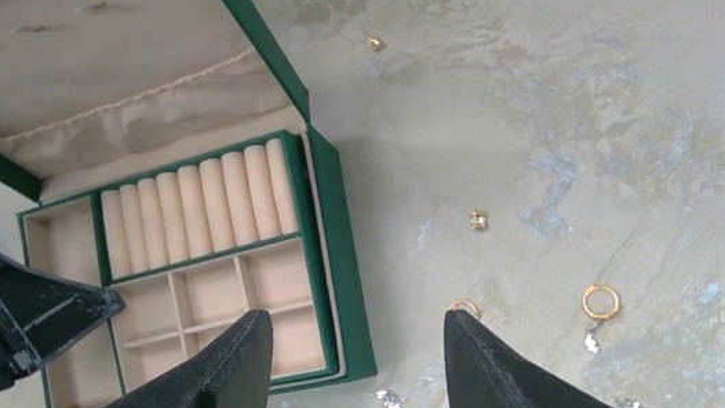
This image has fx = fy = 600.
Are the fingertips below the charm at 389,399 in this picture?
no
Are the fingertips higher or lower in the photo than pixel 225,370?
higher
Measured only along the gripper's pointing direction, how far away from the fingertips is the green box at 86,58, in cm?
23.2 centimetres
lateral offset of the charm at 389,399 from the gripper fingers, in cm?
right: 2.0 centimetres
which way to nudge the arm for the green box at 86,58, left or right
left
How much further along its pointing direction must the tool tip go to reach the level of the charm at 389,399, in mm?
106 millimetres
